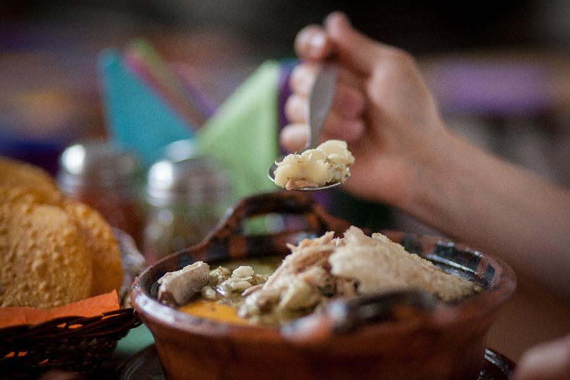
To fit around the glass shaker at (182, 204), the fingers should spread 54 millimetres.
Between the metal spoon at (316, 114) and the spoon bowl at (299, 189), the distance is 89 millimetres.
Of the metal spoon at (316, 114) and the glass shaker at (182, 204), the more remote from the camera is the glass shaker.
